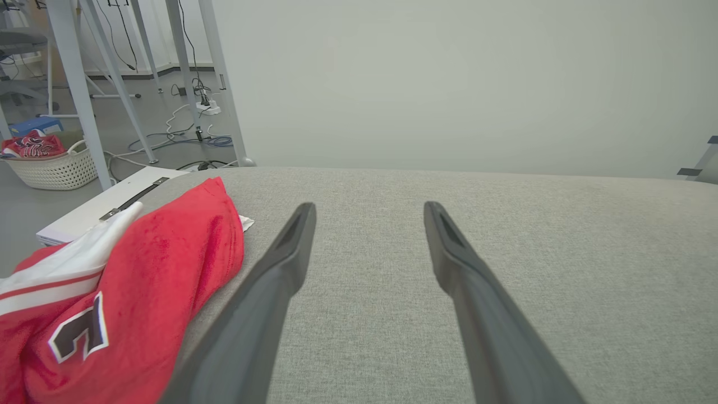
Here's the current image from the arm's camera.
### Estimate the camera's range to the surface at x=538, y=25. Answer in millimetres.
Depth: 510 mm.

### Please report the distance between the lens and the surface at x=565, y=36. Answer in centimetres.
About 51.7 cm.

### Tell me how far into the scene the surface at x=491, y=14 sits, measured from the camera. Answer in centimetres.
Depth: 50.7 cm.

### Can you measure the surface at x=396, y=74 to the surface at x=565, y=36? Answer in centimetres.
About 33.4 cm, straight-line.

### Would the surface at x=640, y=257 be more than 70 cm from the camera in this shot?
No.

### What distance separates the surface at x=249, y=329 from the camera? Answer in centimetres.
I'd say 6.1 cm.

